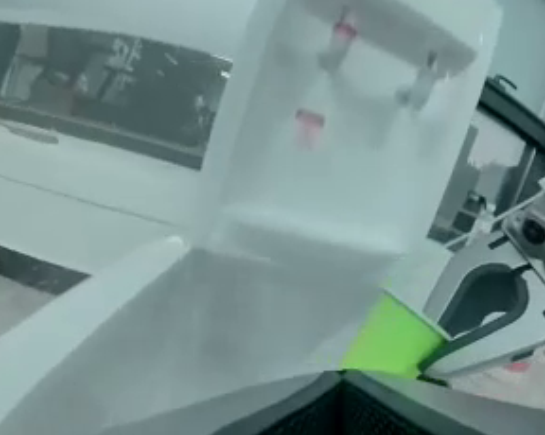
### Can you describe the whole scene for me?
A white dispenser with two taps, one with red on it, fills the middle of the tilted view. A bright green cup is near a gripper at the lower right, and a white and black device with what looks like a camera is at the right edge. Behind the dispenser on the left is a pale surface with a dark, reflective panel.

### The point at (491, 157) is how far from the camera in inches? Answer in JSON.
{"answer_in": 41.5}

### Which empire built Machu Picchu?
The Inca Empire built Machu Picchu.

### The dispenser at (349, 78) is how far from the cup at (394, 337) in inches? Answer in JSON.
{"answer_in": 11.0}

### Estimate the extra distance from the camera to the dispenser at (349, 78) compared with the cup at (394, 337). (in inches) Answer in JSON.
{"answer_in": 5.3}

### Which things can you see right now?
I can see a white water dispenser with two taps, a bright green cup, a gripper and part of another device at the right.

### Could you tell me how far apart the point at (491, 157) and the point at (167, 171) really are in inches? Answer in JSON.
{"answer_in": 52.2}

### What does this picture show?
It shows a tilted, slightly blurry close view of a white water dispenser, with a green cup held near it by a gripper.

